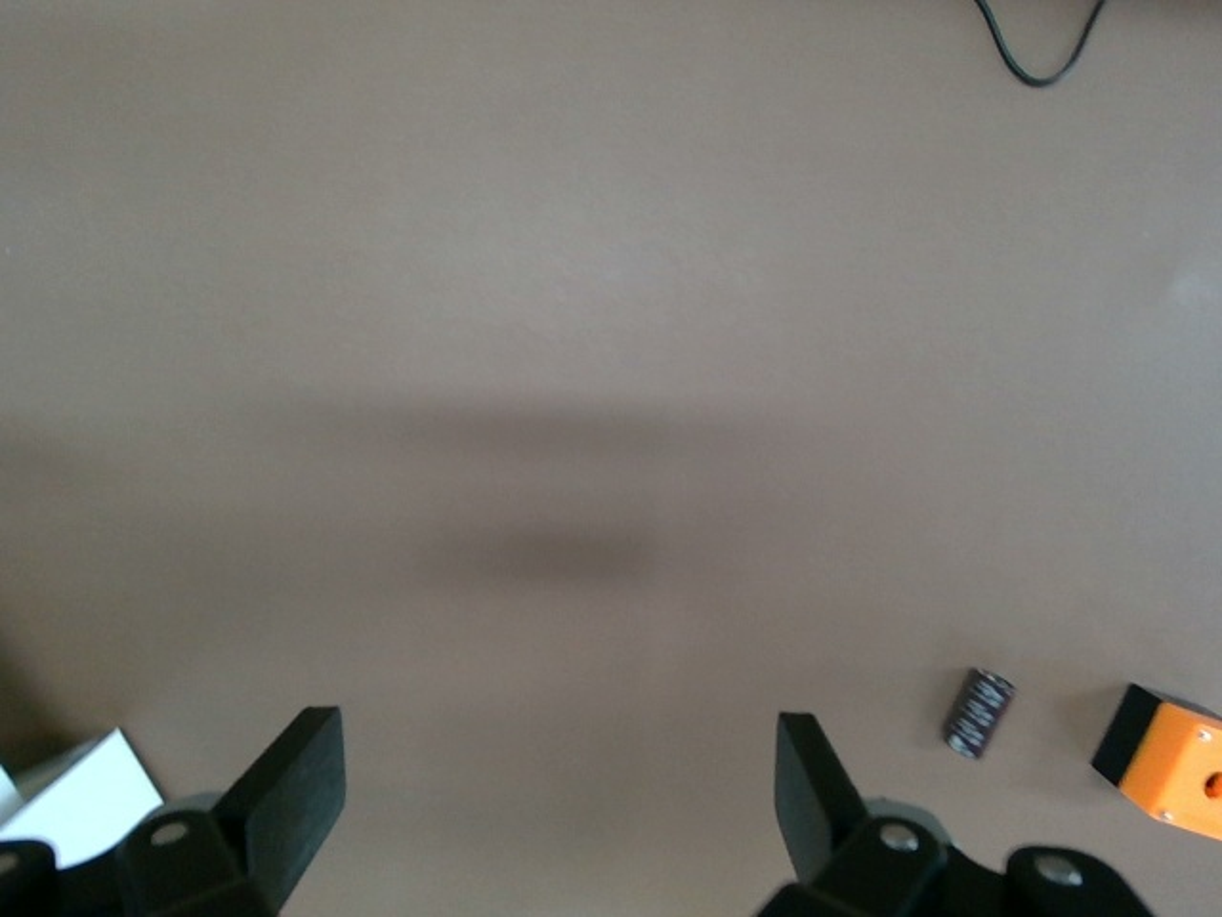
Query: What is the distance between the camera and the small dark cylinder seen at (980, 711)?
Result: It's 0.549m away.
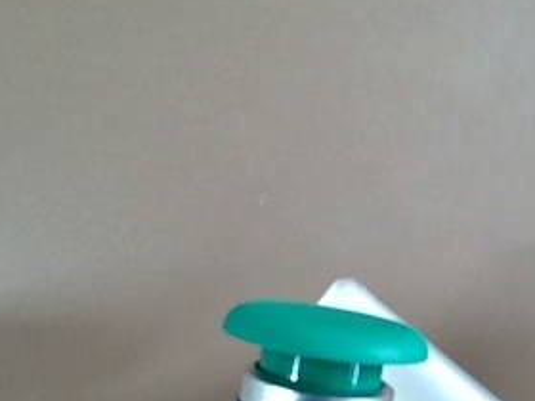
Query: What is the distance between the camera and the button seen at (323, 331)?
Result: It's 0.134m away.
